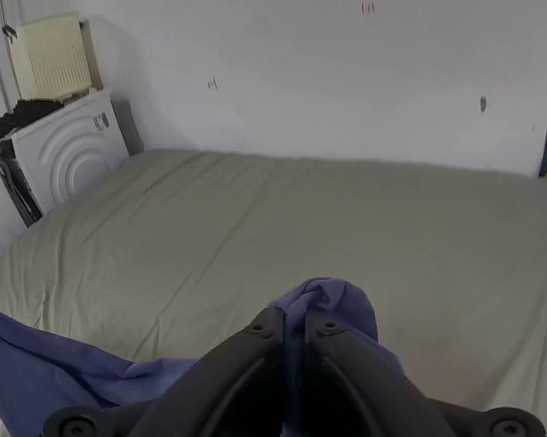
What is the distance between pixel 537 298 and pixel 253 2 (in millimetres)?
1112

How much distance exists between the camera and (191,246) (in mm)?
695

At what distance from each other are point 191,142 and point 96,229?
2.191ft

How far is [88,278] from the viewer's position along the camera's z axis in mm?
654

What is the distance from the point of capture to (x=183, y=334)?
493 mm

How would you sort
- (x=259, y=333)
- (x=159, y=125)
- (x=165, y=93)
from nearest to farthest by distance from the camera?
(x=259, y=333), (x=165, y=93), (x=159, y=125)

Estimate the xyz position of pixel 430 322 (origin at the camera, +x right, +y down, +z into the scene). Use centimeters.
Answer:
(24.2, 17.1, 41.5)

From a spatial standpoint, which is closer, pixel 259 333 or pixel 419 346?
pixel 259 333

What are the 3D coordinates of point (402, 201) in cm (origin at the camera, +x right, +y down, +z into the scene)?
(31.9, -3.7, 69.5)

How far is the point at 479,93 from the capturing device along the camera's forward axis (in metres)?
0.671

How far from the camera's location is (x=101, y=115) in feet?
4.119

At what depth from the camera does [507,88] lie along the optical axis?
0.617 metres

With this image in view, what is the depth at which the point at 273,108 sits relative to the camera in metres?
1.035

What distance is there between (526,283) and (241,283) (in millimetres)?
537

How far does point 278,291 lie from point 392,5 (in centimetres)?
80.4

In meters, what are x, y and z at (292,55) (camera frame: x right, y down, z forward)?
(0.057, -0.534, 0.885)

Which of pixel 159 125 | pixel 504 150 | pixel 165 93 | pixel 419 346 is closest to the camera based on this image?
pixel 419 346

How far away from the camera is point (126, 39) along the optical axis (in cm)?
118.3

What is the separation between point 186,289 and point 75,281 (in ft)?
1.089

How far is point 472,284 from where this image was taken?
0.444m

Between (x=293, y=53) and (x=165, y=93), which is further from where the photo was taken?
(x=165, y=93)

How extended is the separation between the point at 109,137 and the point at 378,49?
50.46 inches

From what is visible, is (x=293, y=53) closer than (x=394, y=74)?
No
